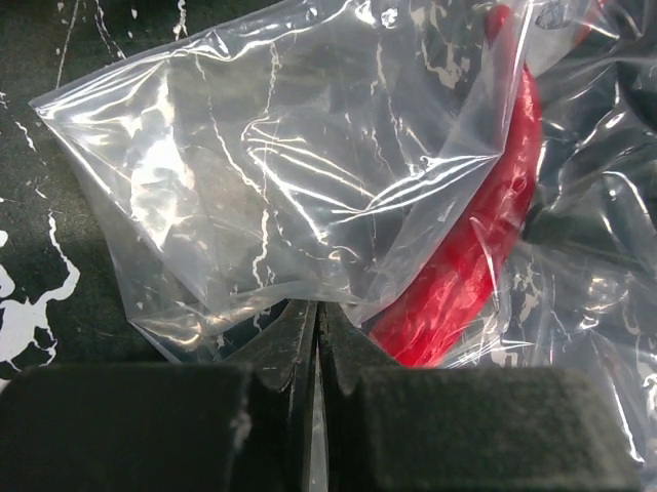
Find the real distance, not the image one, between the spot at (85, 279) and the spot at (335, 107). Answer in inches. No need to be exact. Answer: 4 inches
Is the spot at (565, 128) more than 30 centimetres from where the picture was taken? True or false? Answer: false
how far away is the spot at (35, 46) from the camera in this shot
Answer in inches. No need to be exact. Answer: 4 inches
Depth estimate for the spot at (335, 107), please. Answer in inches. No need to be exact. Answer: 6 inches
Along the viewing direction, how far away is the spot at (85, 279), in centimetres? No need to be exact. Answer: 12 centimetres
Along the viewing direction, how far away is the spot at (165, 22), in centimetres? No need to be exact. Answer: 13 centimetres
